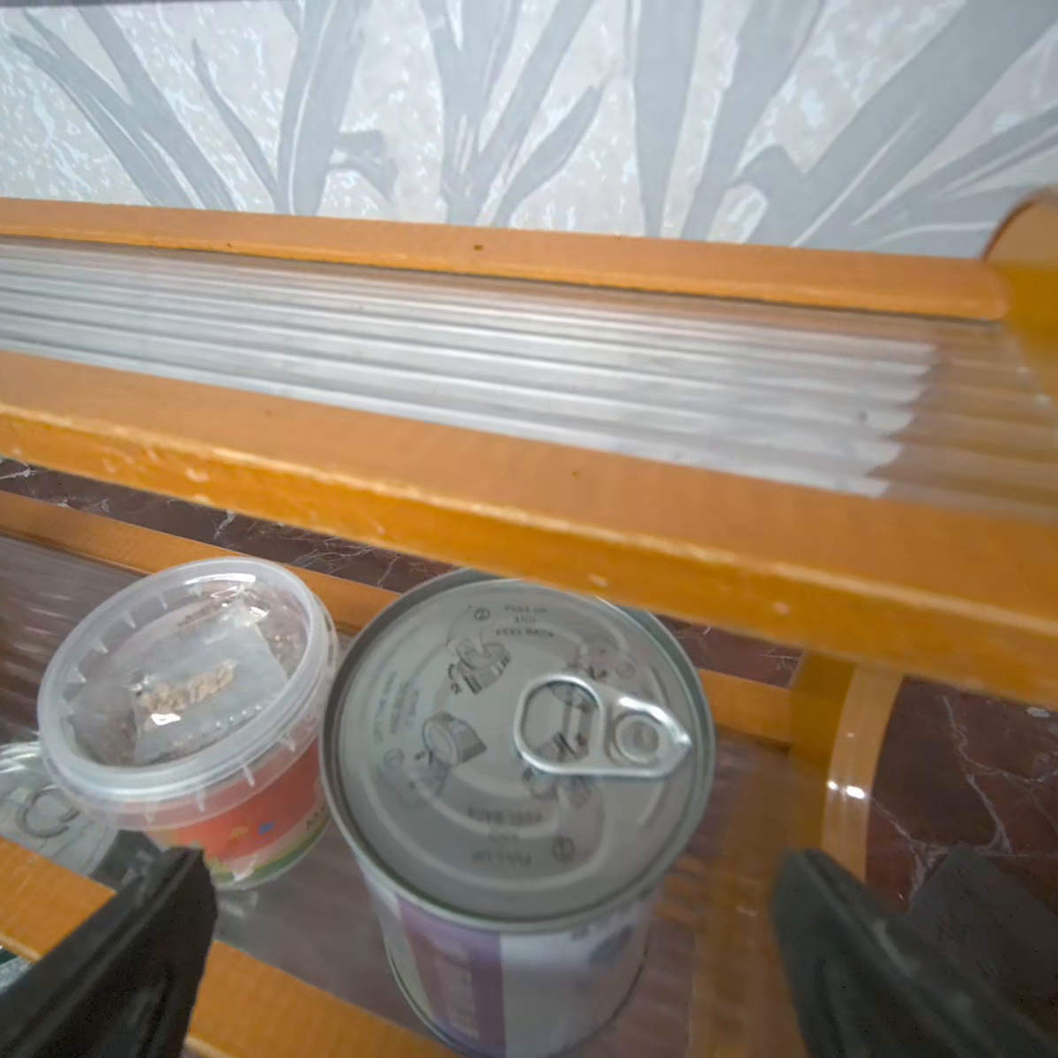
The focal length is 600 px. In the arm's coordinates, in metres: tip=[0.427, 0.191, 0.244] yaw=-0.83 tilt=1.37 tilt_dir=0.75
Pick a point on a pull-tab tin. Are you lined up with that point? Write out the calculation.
Pull-tab tin: pixel (519, 734)
Spot straight below the gripper: (494, 877)
Offset right in the image ~ 0.005 m
Offset up in the image ~ 0.023 m
Image right, in the arm's axes = (cos(yaw), sin(yaw)) = (cos(-0.83), sin(-0.83)) = (0.675, -0.738)
Image up, in the arm's axes = (-sin(yaw), cos(yaw)) = (0.738, 0.675)
Move = offset right * image right + offset up * image up = 0.005 * (0.675, -0.738) + 0.023 * (0.738, 0.675) = (0.020, 0.012) m
Goal = tip + move = (0.427, 0.191) + (0.020, 0.012) = (0.447, 0.203) m
Length of the move = sqrt(0.020**2 + 0.012**2) = 0.023 m
Lined up (within 0.02 m)? 0.023 >= 0.02, so no
